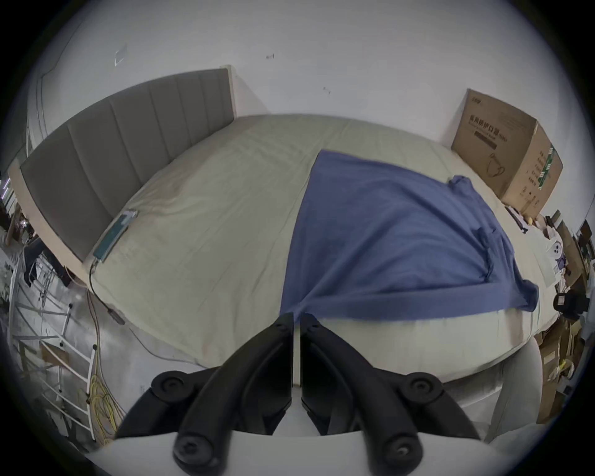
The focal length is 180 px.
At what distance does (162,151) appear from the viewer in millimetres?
471

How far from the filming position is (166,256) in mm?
252

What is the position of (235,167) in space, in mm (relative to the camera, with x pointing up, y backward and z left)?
(196, -437, 169)

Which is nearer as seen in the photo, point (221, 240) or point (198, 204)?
point (221, 240)

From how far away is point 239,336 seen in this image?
0.604ft

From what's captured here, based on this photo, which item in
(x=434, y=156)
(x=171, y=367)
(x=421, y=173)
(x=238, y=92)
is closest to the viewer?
(x=171, y=367)

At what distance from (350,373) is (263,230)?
25.9 cm

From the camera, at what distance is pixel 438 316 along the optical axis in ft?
0.625

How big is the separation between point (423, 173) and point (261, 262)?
0.564 m

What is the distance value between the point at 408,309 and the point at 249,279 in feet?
0.742

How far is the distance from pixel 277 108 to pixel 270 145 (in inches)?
24.96

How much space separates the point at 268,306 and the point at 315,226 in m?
0.152

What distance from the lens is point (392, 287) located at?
0.221 meters

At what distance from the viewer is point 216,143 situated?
1.931ft

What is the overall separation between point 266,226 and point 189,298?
0.168 meters

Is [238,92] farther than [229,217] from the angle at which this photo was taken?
Yes

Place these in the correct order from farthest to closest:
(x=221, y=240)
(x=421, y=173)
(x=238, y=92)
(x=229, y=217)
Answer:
(x=238, y=92) > (x=421, y=173) > (x=229, y=217) > (x=221, y=240)

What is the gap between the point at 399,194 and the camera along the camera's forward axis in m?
0.366

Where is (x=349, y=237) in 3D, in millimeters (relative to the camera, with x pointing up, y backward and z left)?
(2, -278, -84)

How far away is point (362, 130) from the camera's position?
2.323ft

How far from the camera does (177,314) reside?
0.193 m

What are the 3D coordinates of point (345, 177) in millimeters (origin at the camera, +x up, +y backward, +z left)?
(147, -397, -116)

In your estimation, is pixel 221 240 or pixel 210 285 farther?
pixel 221 240
